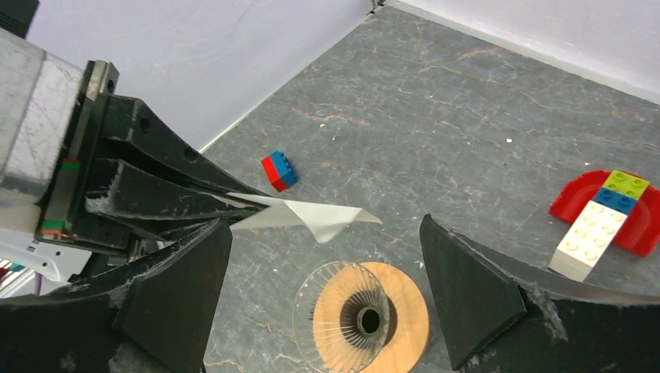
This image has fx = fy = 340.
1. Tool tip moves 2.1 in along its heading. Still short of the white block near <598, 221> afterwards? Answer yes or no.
Yes
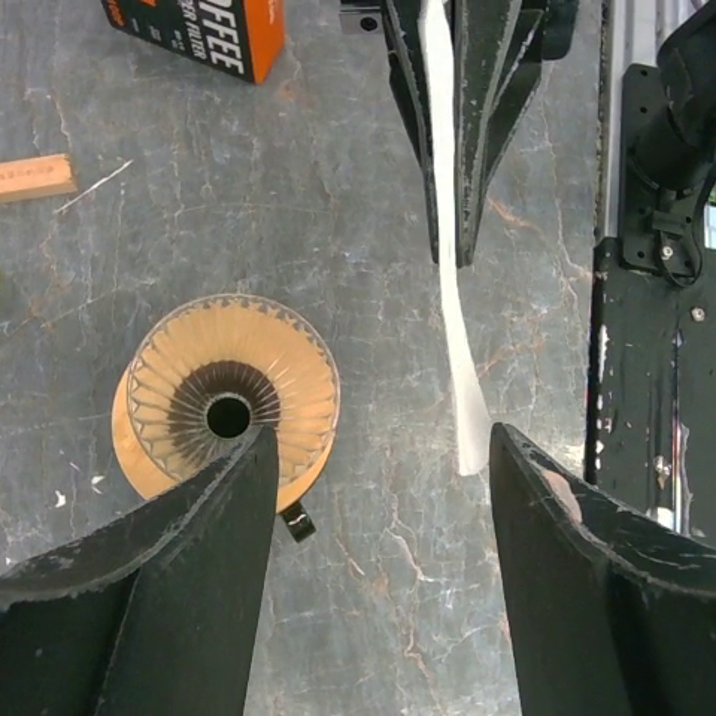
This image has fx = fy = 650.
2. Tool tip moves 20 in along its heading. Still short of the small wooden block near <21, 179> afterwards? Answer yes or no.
No
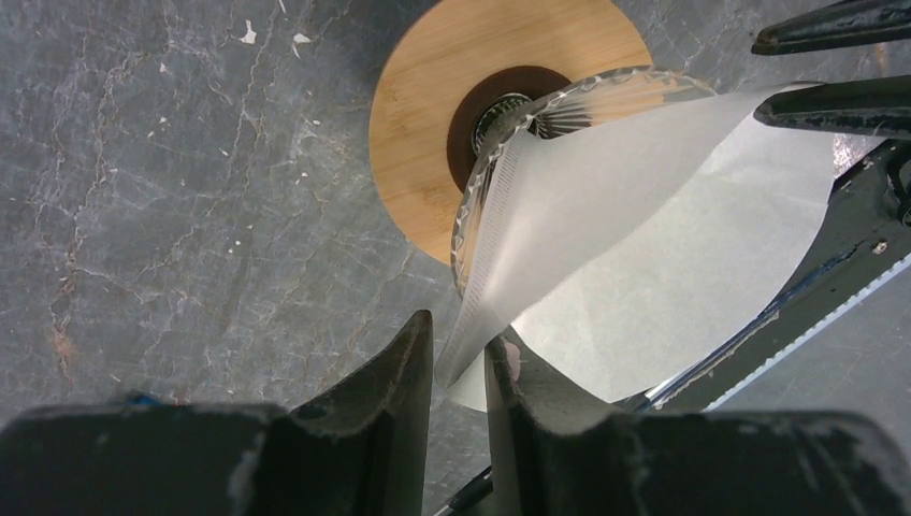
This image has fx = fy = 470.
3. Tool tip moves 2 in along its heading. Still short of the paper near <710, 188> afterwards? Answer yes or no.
No
